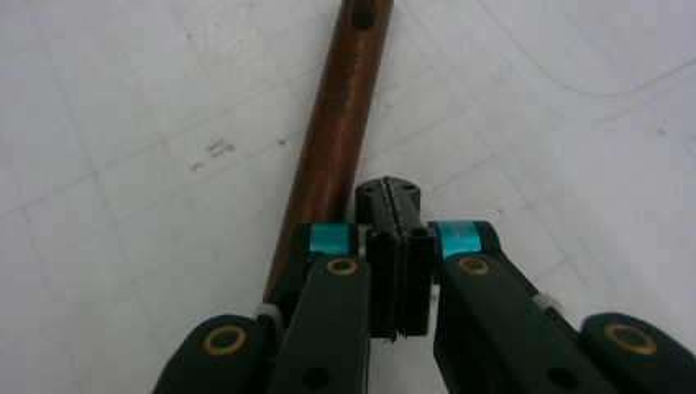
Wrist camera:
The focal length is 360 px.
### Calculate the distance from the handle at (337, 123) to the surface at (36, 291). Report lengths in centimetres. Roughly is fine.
Straight line: 10 centimetres.

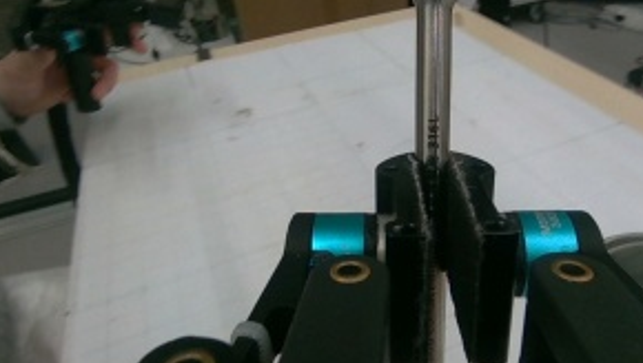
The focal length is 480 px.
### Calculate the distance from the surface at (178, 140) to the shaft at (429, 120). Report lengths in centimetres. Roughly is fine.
Straight line: 47 centimetres.

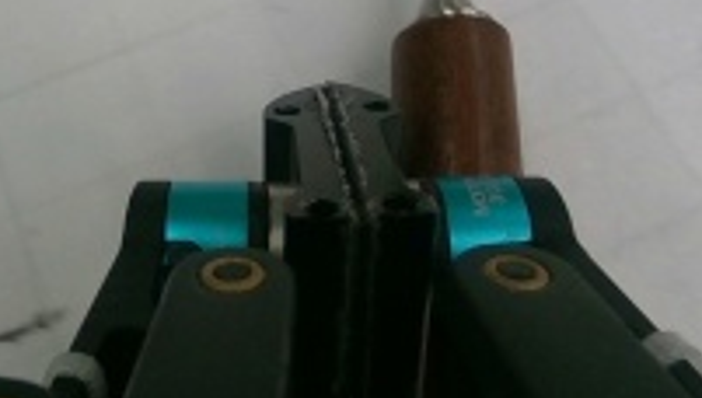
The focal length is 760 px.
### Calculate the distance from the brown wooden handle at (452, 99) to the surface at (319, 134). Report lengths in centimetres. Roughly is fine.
Straight line: 2 centimetres.

